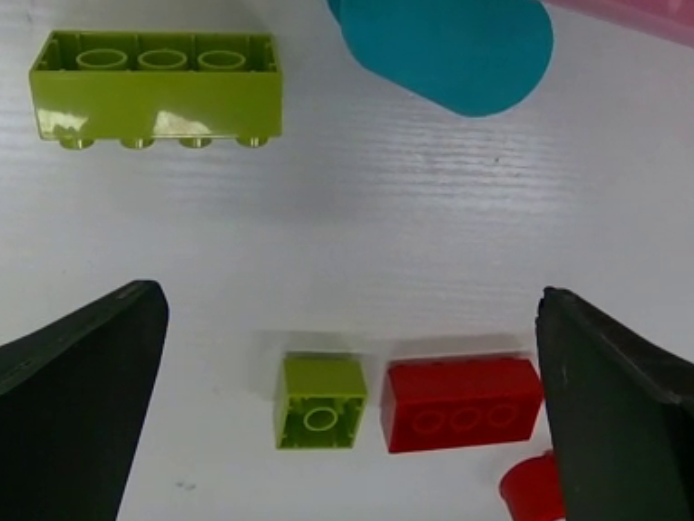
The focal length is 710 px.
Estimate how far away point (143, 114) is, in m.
0.19
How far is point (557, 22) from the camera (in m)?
0.23
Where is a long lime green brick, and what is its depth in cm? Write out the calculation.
Position in the image: (136, 87)
Edges: (31, 90), (281, 90)
Span in the image = 281 - 31 = 250 px
True span: about 6.3 cm
Depth = focal length * true span / span in the image = 710 * 6.3 / 250 = 17.9 cm
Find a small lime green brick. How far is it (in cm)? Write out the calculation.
Position in the image: (320, 402)
Edges: (320, 355), (320, 447)
Span in the image = 447 - 355 = 92 px
True span: about 3.8 cm
Depth = focal length * true span / span in the image = 710 * 3.8 / 92 = 29.3 cm
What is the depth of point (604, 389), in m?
0.10
